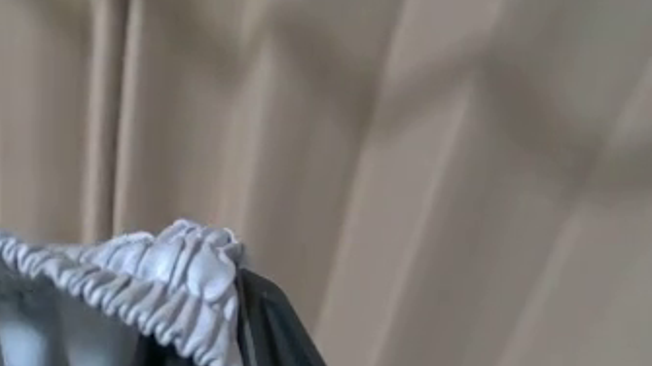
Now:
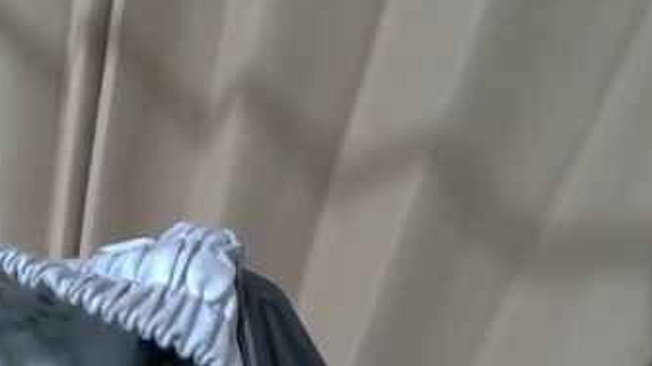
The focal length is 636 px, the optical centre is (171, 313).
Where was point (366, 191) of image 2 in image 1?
[411, 123]
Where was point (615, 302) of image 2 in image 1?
out of view
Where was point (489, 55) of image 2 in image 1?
out of view
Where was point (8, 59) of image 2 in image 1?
[29, 14]
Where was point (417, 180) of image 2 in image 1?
[466, 106]
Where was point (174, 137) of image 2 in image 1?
[204, 81]
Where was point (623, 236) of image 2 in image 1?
out of view
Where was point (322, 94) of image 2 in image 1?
[359, 22]
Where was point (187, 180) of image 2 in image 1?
[220, 125]
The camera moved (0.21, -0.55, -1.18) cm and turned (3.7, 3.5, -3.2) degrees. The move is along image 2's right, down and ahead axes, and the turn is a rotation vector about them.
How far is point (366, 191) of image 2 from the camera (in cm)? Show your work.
In image 1: (411, 123)
Lens distortion: small
Without the rotation = (411, 123) rotated by (-3.7, -3.5, 3.2) degrees = (373, 182)
Shift in y = 182 - 191 = -9 px, too small to triangulate
Estimated depth ≈ 58.6 cm
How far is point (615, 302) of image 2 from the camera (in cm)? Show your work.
In image 1: out of view, so can't triangulate
Estimated depth ≈ 51.6 cm
